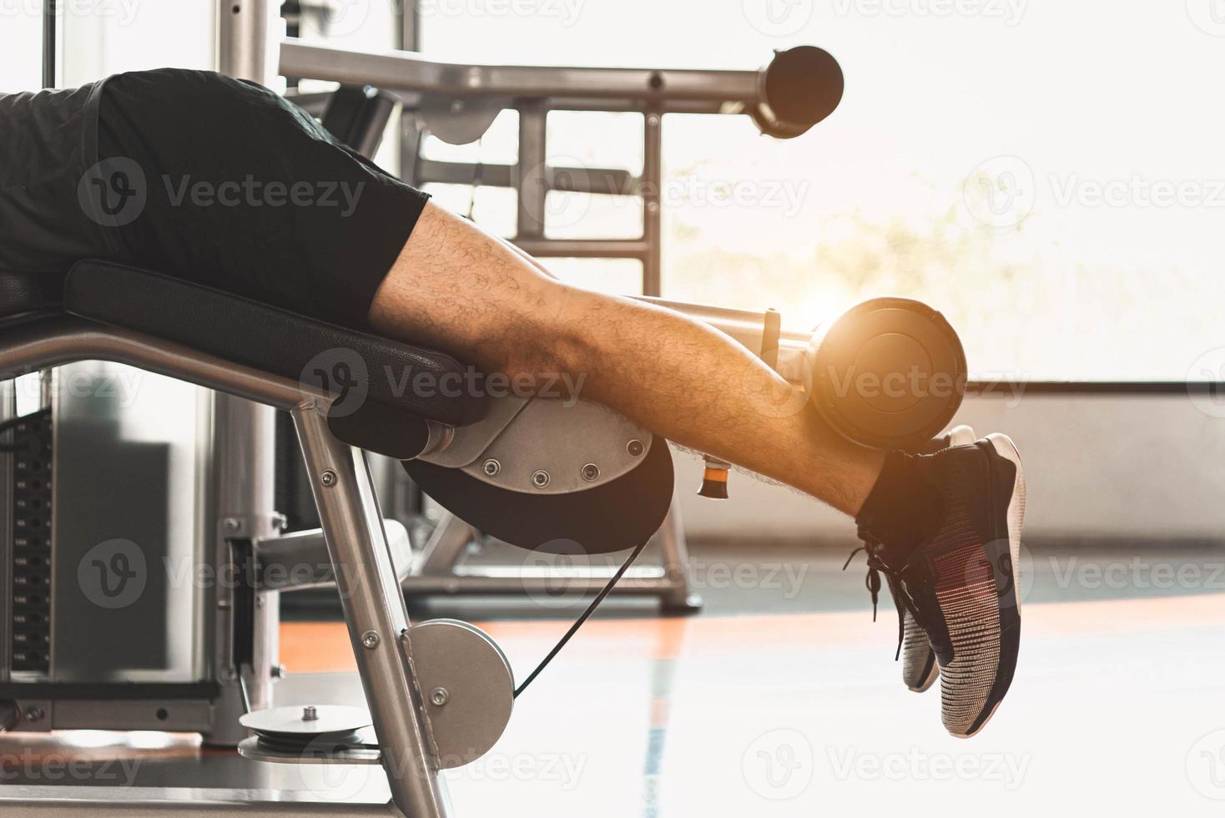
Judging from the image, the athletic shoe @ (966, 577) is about 29.0 cm long.
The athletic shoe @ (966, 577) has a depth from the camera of 163.5 cm.
